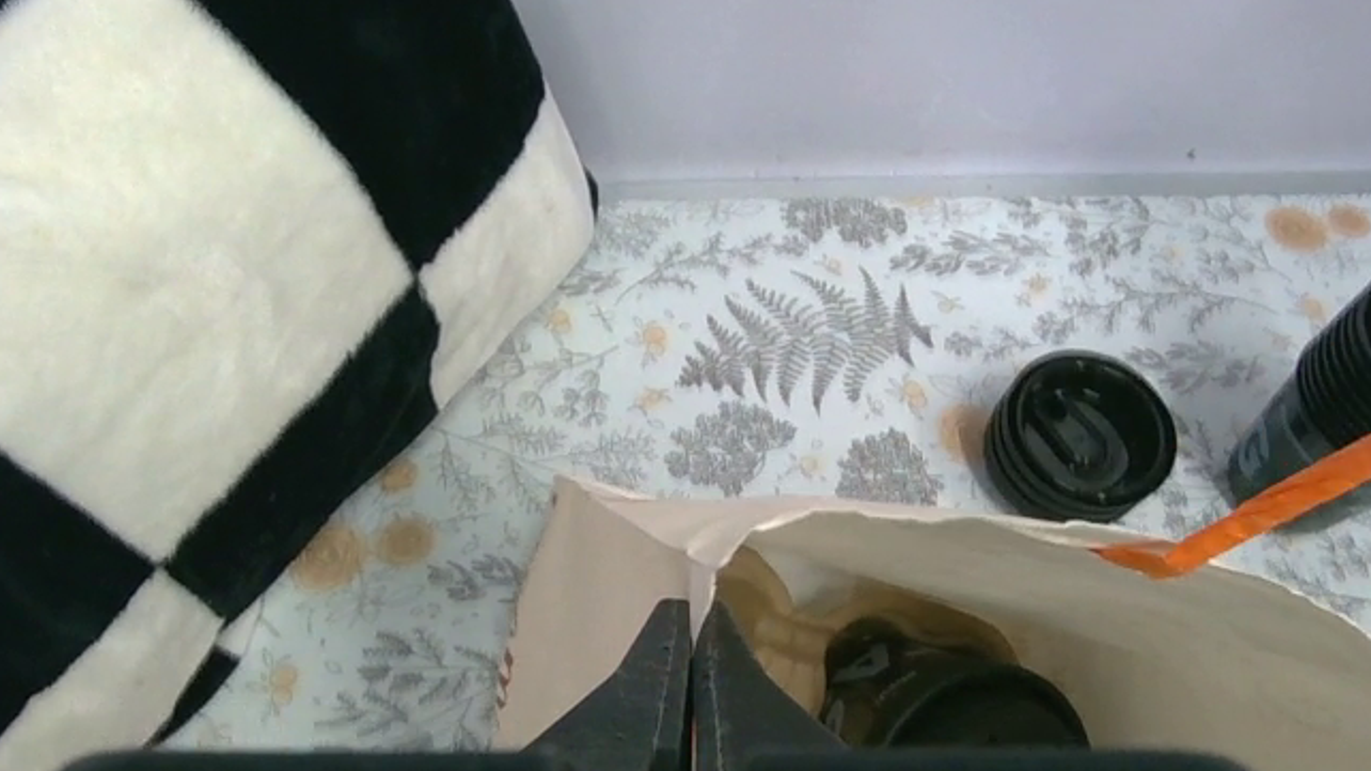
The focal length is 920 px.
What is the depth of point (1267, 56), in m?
0.554
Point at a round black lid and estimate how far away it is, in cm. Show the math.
Position in the image: (1081, 438)
Edges: (1016, 381), (1137, 501)
Size in pixels = sqrt((1137 - 1016)^2 + (501 - 381)^2) = 170 px
Physical size ≈ 8.6 cm
Distance = focal length * physical size / size in pixels = 920 * 8.6 / 170 = 46.5 cm
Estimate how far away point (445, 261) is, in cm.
40.1
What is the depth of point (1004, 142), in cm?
59.9
